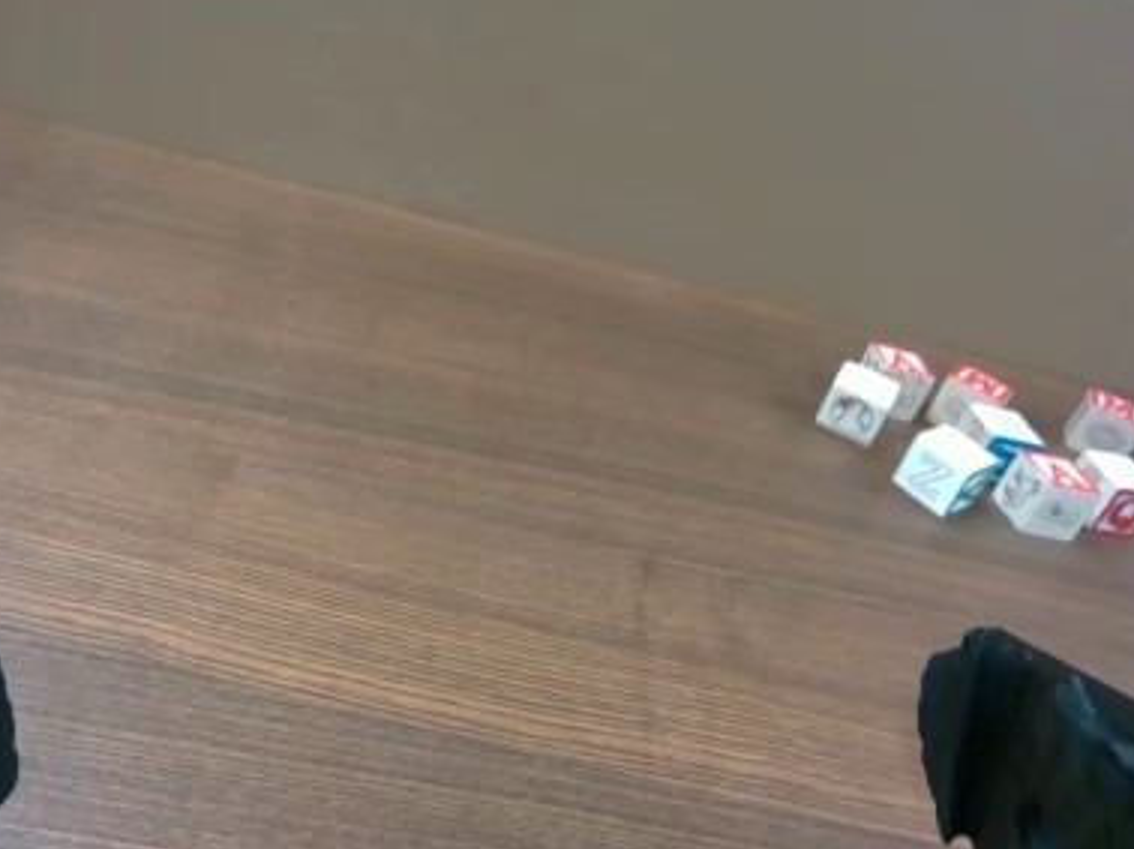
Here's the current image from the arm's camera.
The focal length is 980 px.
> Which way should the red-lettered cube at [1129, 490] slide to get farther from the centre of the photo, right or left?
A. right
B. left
A
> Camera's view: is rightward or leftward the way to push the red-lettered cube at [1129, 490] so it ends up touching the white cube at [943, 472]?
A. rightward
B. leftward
B
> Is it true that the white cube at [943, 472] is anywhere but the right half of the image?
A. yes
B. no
B
